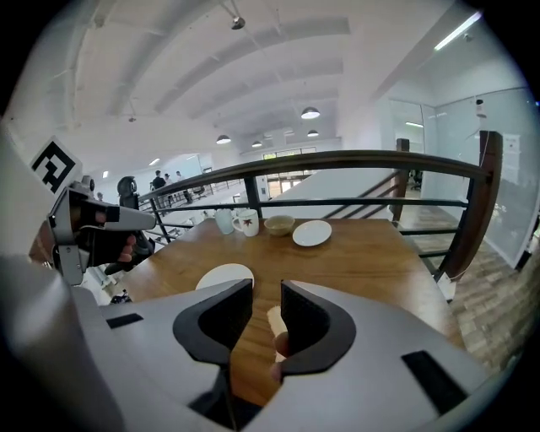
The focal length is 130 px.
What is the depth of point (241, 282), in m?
0.10
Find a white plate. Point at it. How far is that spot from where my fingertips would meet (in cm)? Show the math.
Where the fingertips would meet: pixel (261, 277), depth ≈ 10.7 cm
White plate: pixel (312, 233), depth ≈ 44.1 cm
Forward = object depth − fingertip depth = 44.1 − 10.7 = 33.4 cm
Right of the fingertips ≈ 16.1 cm
Down from the fingertips ≈ 0.4 cm
Total distance = √(forward² + right² + down²) = √(33.4² + 16.1² + 0.4²) = 37.1 cm
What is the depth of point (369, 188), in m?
1.64
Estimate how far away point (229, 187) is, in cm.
521.4
